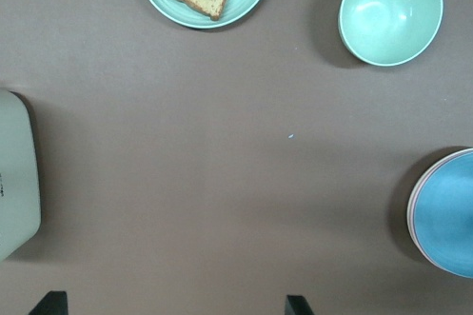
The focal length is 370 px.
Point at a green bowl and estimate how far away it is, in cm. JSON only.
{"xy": [390, 13], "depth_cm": 52.2}
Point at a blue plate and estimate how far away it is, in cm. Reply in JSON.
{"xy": [456, 199], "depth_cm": 57.6}
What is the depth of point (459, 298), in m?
0.625
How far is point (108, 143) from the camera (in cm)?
59.5
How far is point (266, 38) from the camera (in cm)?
55.0
